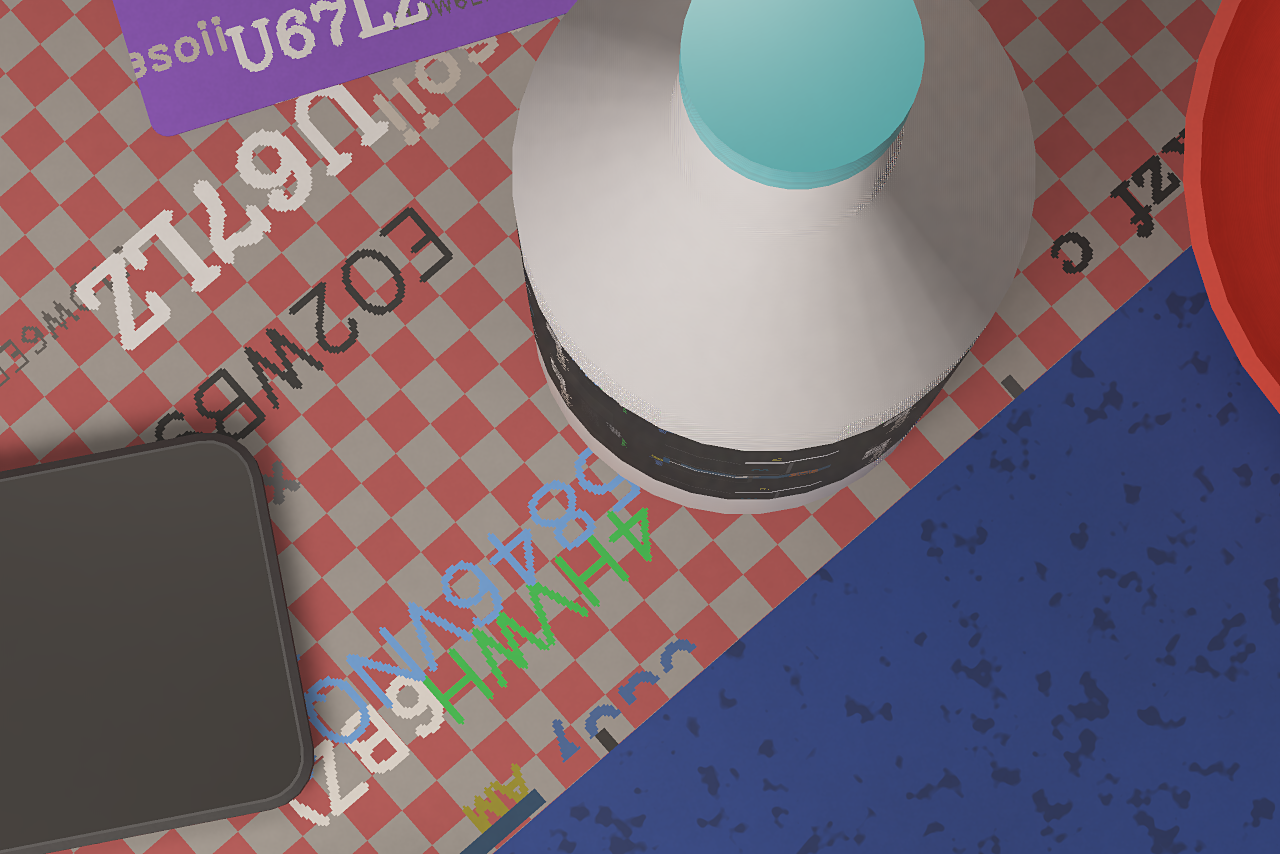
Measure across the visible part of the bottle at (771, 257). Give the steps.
True span ≈ 7.2 cm
Endpoints: (521, 257), (1021, 257)
Apparent span = 1021 - 521 = 500 px
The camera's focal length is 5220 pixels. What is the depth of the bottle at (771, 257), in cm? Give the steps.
Depth = focal length × true span / apparent span = 5220 × 7.2 / 500 = 75.2 cm
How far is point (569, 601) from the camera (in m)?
0.936
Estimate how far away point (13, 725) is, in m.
0.925
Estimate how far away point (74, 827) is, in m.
0.924
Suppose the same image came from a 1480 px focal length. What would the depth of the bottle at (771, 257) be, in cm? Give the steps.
Depth = focal length × true span / apparent span = 1480 × 7.2 / 500 = 21.3 cm
